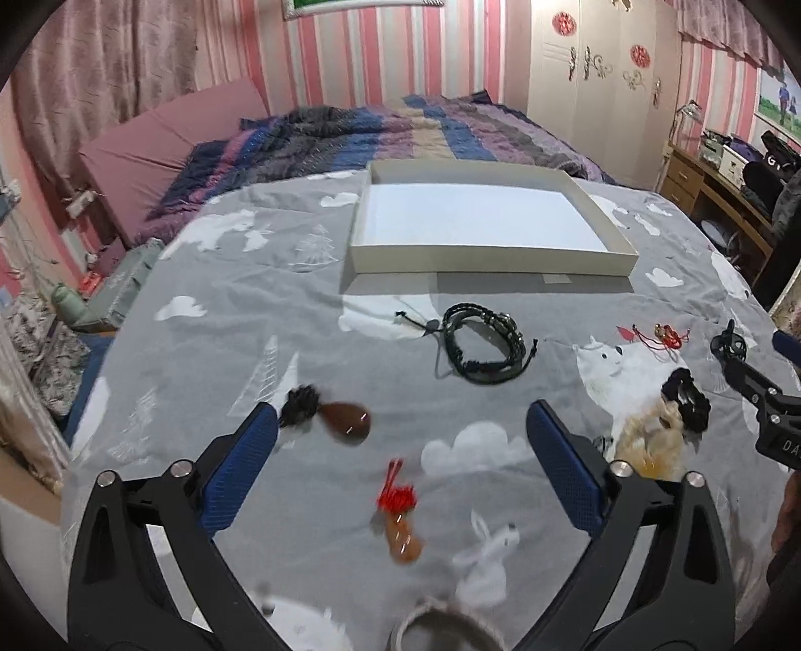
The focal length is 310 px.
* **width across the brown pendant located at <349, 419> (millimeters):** 23
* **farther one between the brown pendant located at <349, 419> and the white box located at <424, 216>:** white box
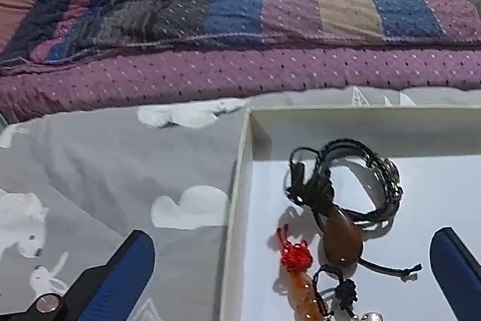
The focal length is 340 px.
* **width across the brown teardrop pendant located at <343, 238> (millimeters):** 24
